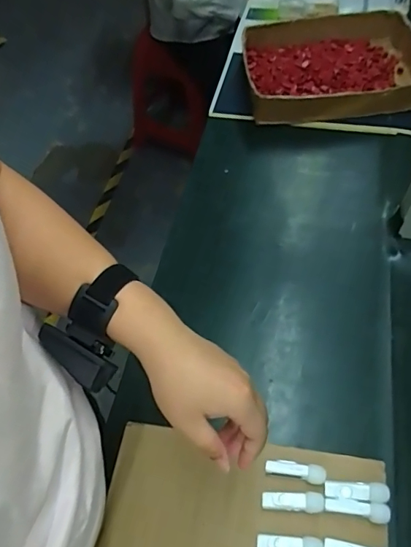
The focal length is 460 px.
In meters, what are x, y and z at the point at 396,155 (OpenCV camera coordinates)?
(0.345, -0.213, 0.813)

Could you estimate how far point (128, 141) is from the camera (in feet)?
6.47

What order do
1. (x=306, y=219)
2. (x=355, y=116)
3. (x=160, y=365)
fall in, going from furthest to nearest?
(x=355, y=116) > (x=306, y=219) > (x=160, y=365)

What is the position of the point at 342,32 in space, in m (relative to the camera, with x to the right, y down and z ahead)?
(0.294, -0.517, 0.963)

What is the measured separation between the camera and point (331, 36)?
0.97 meters

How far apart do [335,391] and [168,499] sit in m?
0.25

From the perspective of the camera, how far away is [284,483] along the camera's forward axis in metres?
0.50

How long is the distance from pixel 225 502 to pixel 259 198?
1.600 ft

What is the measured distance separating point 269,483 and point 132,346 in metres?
0.24

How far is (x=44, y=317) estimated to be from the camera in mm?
424

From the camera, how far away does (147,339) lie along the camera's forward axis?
0.37 m

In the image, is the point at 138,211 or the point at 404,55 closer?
the point at 404,55

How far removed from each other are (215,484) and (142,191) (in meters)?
1.43

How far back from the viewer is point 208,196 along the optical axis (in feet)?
2.77

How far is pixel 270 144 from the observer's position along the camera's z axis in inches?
34.70

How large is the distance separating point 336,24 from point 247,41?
19.7 cm

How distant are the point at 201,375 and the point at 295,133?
0.66m

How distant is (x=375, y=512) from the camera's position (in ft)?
1.55

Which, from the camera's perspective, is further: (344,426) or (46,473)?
(344,426)

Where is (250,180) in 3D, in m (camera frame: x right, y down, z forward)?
(0.081, -0.168, 0.825)

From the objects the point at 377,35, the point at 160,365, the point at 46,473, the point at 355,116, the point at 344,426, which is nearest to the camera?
the point at 46,473

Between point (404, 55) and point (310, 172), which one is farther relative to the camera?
point (404, 55)

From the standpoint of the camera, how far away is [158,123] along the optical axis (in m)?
1.84
